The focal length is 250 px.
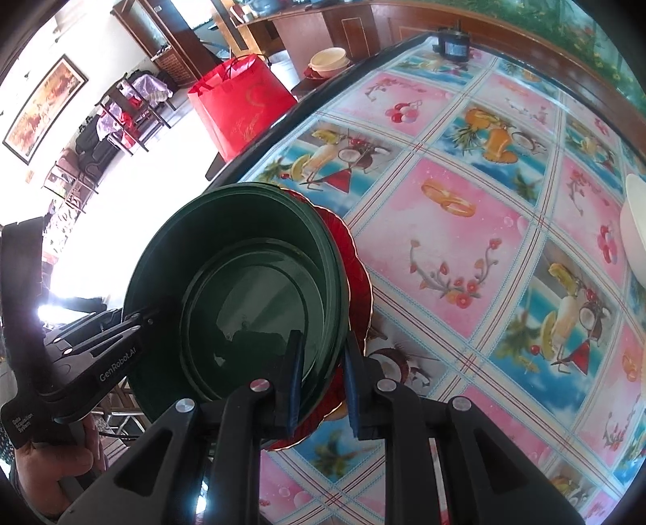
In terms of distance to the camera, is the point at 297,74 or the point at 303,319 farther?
the point at 297,74

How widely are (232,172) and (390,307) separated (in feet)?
0.783

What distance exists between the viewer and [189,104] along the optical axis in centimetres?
220.7

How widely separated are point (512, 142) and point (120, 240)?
7.938ft

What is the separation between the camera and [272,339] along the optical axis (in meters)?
0.173

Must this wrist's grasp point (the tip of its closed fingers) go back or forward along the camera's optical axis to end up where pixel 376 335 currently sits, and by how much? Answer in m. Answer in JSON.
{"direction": "forward", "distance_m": 0.047}

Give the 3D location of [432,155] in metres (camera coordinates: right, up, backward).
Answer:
(0.111, 0.118, -0.212)

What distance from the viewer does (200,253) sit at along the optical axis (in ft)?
0.639

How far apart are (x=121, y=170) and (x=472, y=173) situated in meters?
3.613

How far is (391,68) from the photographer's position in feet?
0.938

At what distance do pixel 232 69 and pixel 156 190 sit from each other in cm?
163.4

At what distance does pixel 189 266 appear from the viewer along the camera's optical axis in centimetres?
19.5

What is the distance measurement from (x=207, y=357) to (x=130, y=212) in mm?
2303

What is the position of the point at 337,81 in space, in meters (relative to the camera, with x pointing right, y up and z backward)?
(0.025, 0.290, -0.294)

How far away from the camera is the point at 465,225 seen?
18.1 cm

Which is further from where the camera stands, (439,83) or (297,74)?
(297,74)

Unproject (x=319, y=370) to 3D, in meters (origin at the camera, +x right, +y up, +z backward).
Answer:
(-0.001, -0.042, -0.103)

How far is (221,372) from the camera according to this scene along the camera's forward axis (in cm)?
17.3

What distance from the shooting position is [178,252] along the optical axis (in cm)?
18.3

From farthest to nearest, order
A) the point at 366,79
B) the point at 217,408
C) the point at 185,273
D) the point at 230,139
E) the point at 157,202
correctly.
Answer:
the point at 157,202, the point at 230,139, the point at 366,79, the point at 185,273, the point at 217,408

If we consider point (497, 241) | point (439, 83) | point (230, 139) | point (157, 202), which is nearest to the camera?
point (497, 241)

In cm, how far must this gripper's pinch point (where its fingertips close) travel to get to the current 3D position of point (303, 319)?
4.2

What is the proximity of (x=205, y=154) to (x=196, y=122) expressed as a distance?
2.389 feet

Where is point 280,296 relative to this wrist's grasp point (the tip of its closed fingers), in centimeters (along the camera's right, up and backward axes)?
(-3.1, 2.0, -5.1)

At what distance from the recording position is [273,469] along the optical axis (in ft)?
0.511

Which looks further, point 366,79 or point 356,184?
point 366,79

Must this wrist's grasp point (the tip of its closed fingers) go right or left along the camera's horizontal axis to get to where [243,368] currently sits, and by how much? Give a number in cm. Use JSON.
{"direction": "left", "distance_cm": 5.9}
